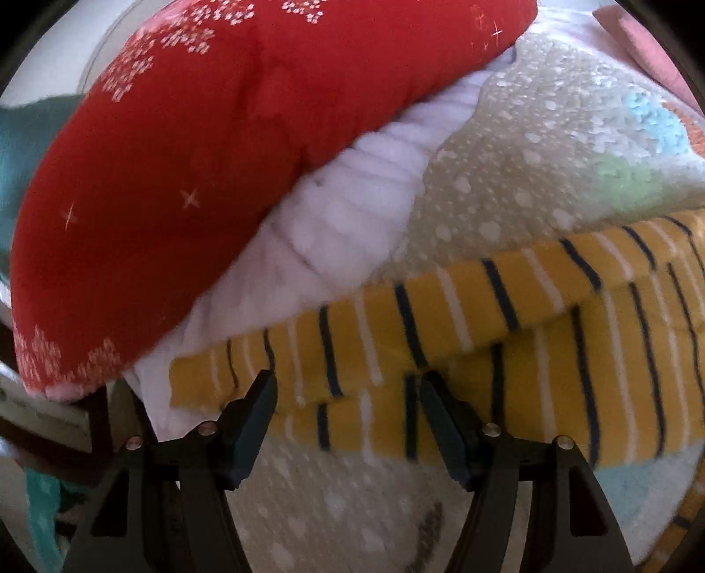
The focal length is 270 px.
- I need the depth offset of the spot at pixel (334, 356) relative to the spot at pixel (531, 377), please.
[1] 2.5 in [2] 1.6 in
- 2
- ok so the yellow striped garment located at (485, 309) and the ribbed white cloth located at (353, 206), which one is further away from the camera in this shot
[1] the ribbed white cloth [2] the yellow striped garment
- 1
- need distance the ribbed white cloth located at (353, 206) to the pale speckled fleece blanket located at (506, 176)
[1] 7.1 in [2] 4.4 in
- 2
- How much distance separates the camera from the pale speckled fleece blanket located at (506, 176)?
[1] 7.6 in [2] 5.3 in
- 2
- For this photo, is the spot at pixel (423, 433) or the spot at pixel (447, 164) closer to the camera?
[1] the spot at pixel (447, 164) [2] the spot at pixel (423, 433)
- 2
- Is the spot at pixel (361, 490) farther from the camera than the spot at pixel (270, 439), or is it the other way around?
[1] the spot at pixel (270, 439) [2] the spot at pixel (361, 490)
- 1
